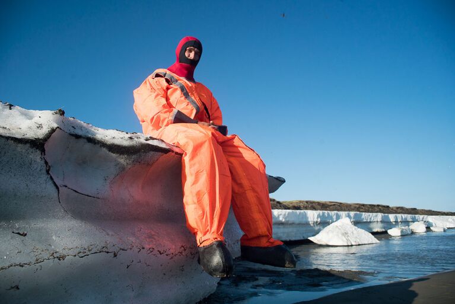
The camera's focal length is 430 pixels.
Query: The black rubber boot at pixel (269, 255) closer than 4.5 feet to the lens?
Result: No.
Query: The point at (28, 168) closer than 4 feet to the lens?
Result: No.
Query: The red balaclava at pixel (184, 61) closer than 20 feet to the lens?
Result: Yes.
Query: The point at (246, 194) closer than 3.6 feet to the lens?
Result: No.
